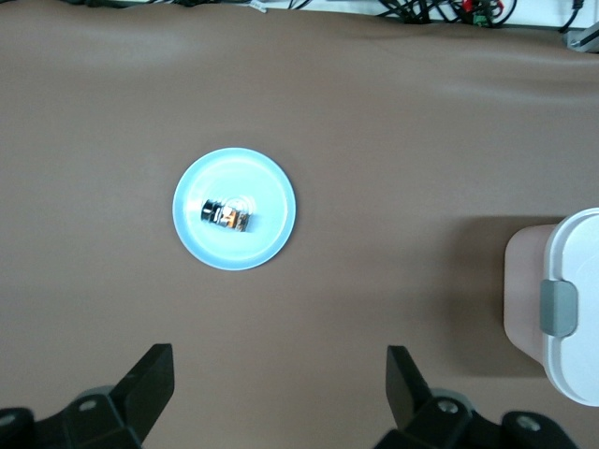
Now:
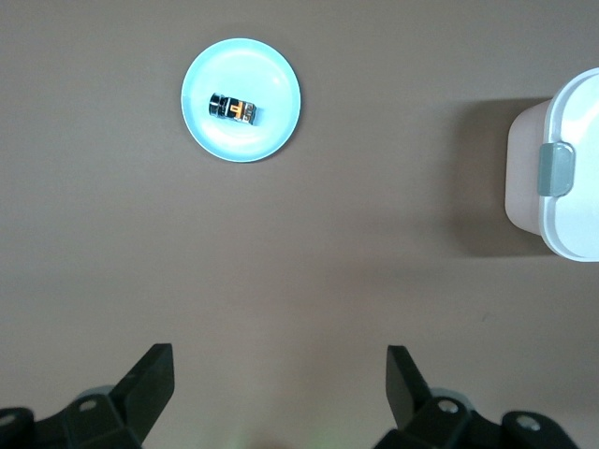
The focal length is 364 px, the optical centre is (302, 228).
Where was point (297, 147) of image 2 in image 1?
[290, 255]
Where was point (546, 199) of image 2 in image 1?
[549, 337]
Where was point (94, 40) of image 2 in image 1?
[91, 141]
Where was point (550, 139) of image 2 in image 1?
[551, 276]
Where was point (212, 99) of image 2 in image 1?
[205, 206]
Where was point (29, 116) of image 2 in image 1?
[14, 212]
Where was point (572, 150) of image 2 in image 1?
[574, 289]
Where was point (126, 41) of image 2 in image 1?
[123, 144]
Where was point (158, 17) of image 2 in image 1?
[158, 122]
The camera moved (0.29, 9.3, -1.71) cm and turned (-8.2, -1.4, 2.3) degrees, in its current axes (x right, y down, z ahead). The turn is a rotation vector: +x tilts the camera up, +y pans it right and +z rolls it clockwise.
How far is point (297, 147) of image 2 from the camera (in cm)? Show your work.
Same point in image 1: (290, 255)
Lens distortion: small
With the camera's turn undone = (290, 255) rotated by (8.2, 1.4, -2.3) degrees = (299, 203)
Shift in y = 203 - 147 = 56 px
Pixels from centre = 203 - 228 = -25 px
Depth = (focal length * move down - pixels from centre * move ahead) / shift = (364 * 9.3 - (-25) * (-1.71)) / 56 = (3385.2 - 42.75) / 56 = 3342.45 / 56 = 59.7 cm
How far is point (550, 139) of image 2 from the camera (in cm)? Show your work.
Same point in image 1: (551, 276)
Lens distortion: small
With the camera's turn undone = (551, 276) rotated by (8.2, 1.4, -2.3) degrees = (563, 214)
Shift in y = 214 - 139 = 75 px
Pixels from centre = 214 - 228 = -14 px
Depth = (focal length * move down - pixels from centre * move ahead) / shift = (364 * 9.3 - (-14) * (-1.71)) / 75 = (3385.2 - 23.94) / 75 = 3361.26 / 75 = 44.8 cm
